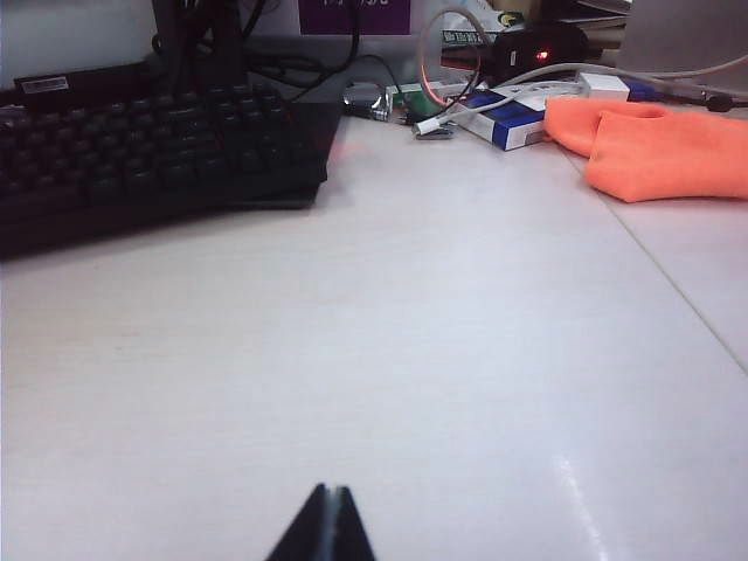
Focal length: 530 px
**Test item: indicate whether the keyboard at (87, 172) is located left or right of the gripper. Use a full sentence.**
To line up with the keyboard at (87, 172), the gripper must shift left.

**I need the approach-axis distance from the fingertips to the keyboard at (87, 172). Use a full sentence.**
Only counting the approach direction, the keyboard at (87, 172) is forward of the fingertip plane by 29.2 cm.

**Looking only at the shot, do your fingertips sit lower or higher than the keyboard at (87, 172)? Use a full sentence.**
The fingertips are lower in the shot.

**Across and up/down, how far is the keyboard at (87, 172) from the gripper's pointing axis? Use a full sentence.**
It's 19.8 cm to the left and 3.3 cm down in the gripper's frame.

